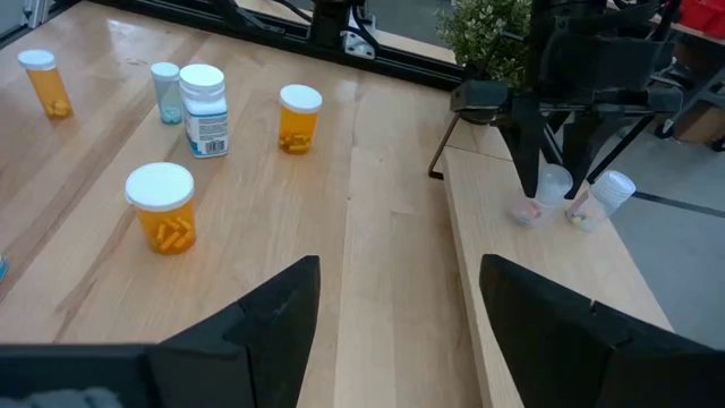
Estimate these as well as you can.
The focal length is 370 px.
> I'm the arm. In my wrist camera, how far is the orange pill bottle at (36,60) above or below where I'm pointing?
a: down: 6.3 cm
b: up: 6.3 cm
b
> I need to center on the orange pill bottle at (36,60). Shift left or right?
a: right
b: left
b
> How much approach distance remains between the fingertips and the orange pill bottle at (36,60)?
a: 13.0 cm
b: 26.3 cm
b
